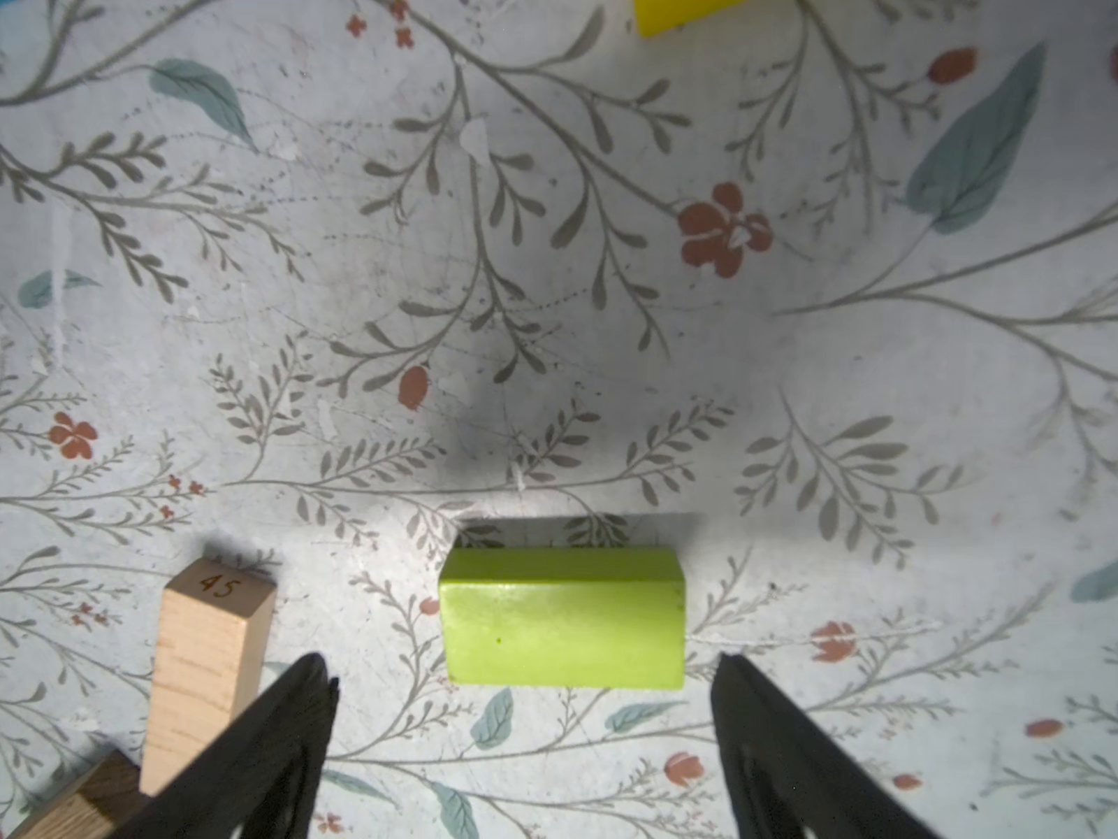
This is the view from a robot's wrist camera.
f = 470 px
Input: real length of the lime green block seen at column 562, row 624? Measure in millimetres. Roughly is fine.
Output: roughly 61mm
